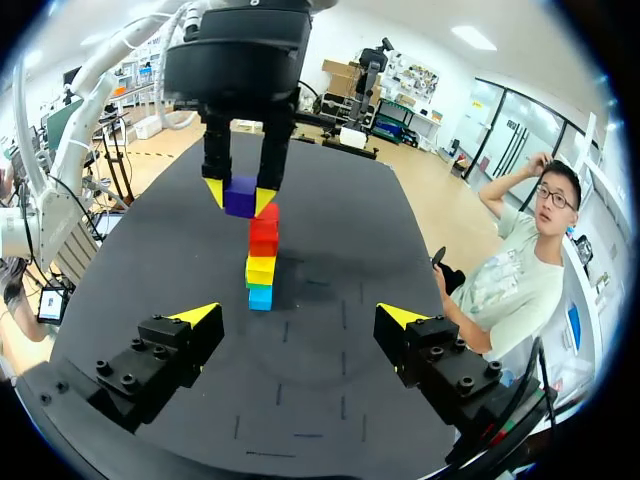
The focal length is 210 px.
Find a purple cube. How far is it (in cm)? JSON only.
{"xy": [240, 196], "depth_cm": 19.3}
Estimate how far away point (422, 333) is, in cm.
6.1
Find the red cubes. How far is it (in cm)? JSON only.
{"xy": [264, 232], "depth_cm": 22.3}
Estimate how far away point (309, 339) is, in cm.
26.1
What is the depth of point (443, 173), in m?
2.874
